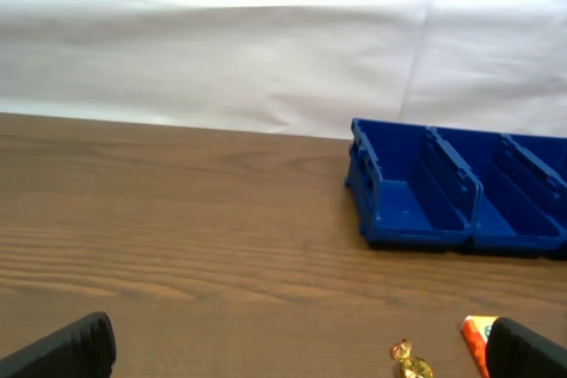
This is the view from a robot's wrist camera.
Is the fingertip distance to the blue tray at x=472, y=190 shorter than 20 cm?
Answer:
No
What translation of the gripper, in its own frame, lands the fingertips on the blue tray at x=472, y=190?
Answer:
Right 15.4 cm; down 8.4 cm; forward 27.3 cm
